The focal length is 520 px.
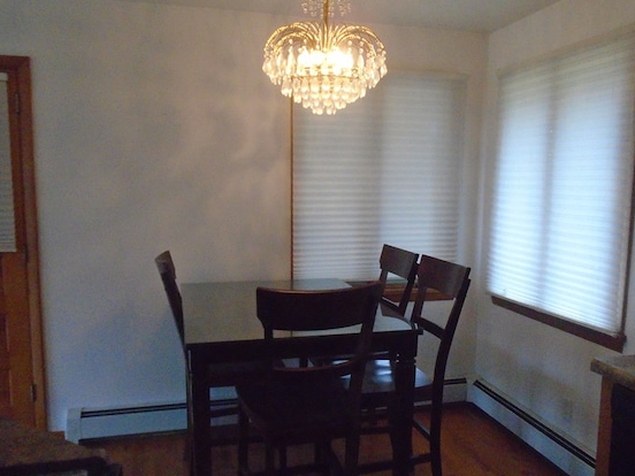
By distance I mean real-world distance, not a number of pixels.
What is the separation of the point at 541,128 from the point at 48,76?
2566 millimetres

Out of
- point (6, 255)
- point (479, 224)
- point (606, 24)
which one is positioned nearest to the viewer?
point (606, 24)

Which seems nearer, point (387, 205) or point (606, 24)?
point (606, 24)

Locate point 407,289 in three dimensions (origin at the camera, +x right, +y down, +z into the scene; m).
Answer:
(0.46, 0.26, 2.65)

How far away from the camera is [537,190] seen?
9.00ft

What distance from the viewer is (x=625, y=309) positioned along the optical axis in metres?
2.17

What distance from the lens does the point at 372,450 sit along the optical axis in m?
2.80

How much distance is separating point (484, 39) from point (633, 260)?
1.73m

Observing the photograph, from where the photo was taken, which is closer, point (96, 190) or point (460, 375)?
point (96, 190)

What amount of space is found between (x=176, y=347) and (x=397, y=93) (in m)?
1.98

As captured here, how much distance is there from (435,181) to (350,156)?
1.89ft

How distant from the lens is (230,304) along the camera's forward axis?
93.2 inches

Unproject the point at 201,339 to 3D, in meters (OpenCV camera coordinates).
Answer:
(-0.40, 0.35, 1.80)

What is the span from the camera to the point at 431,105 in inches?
126

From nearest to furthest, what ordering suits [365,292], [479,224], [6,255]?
[365,292]
[6,255]
[479,224]

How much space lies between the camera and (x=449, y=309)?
3316 millimetres

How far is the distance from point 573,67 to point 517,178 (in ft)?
2.16

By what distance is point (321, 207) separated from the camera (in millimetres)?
3087

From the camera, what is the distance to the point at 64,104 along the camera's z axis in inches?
109

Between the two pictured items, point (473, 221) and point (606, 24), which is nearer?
point (606, 24)

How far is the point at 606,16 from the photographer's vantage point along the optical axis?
2.30m

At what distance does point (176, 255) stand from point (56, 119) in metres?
0.93

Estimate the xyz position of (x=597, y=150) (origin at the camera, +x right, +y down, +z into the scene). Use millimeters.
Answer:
(1269, -398, 2327)
